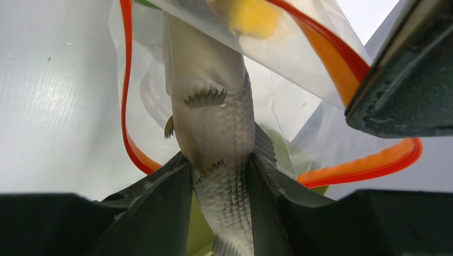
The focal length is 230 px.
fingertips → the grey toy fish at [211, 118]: 4.2 cm
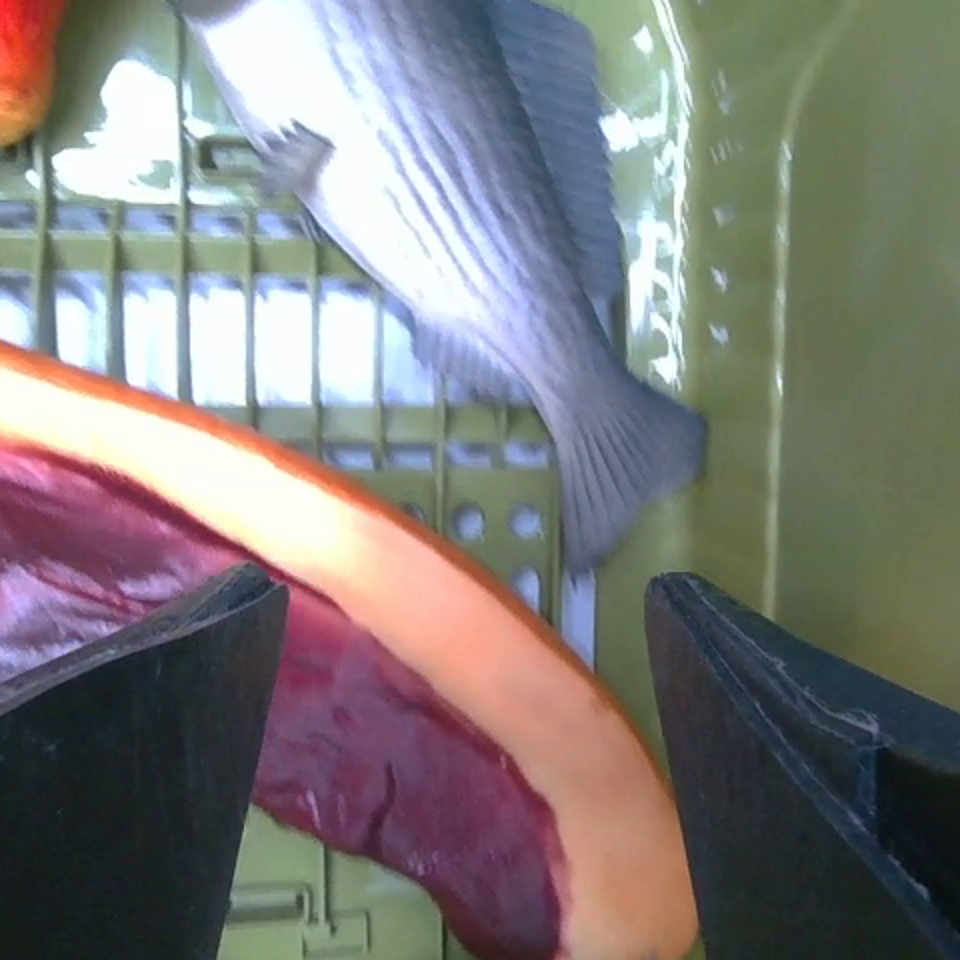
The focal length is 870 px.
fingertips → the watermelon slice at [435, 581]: 4.5 cm
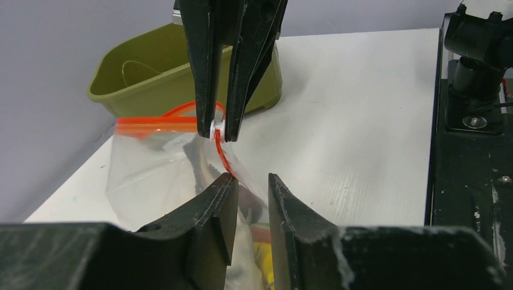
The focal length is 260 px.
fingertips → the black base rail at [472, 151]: 38.3 cm
